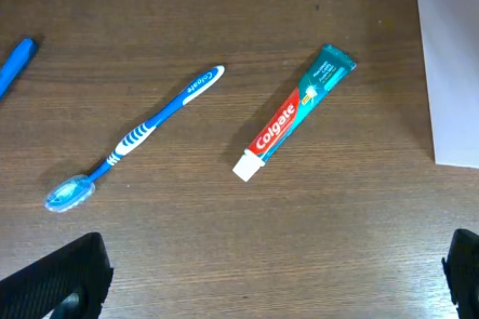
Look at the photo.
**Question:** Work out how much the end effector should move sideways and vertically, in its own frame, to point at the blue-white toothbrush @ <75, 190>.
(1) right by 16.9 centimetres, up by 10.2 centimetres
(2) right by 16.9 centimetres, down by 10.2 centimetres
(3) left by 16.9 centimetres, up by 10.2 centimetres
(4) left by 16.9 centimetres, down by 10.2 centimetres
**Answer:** 4

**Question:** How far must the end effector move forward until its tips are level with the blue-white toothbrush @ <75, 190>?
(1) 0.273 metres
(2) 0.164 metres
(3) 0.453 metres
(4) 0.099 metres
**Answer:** 2

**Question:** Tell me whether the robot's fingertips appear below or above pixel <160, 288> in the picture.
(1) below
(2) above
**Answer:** 2

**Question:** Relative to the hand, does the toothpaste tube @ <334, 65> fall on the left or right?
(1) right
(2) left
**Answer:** 1

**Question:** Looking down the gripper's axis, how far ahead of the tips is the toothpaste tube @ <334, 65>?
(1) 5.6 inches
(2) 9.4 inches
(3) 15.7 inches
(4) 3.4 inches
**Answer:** 2

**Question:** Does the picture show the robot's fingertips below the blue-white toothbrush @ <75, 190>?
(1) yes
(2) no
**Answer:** 1

